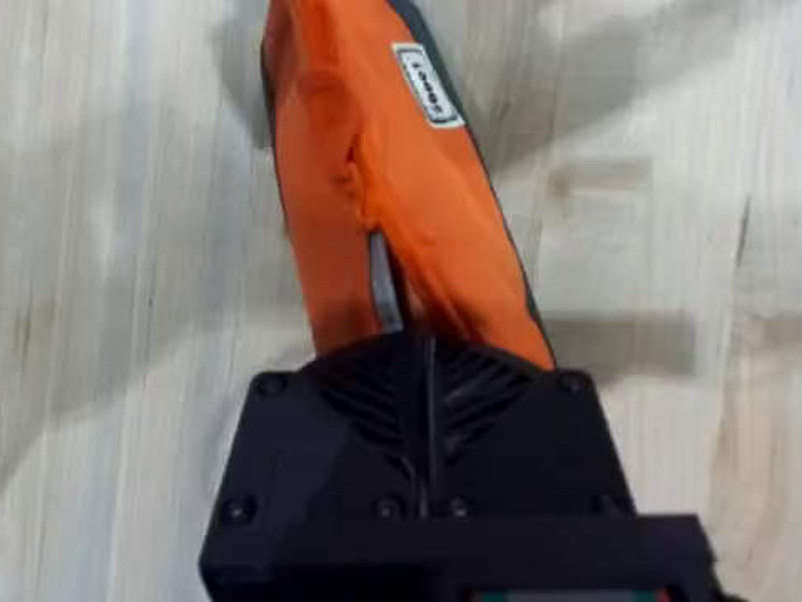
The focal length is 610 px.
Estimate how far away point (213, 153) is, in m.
0.295
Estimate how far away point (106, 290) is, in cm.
30.1
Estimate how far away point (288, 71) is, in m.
0.217
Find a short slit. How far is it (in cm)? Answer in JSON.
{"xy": [375, 275], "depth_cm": 19.7}
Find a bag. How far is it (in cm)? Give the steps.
Pixel: (375, 184)
Endpoints: (284, 214), (484, 166)
Span in pixels = √((484 - 284)² + (214 - 166)²) = 206 px
Actual span ≈ 7.4 cm
Distance from the camera = focal length × actual span / span in pixels = 610 × 7.4 / 206 = 21.9 cm
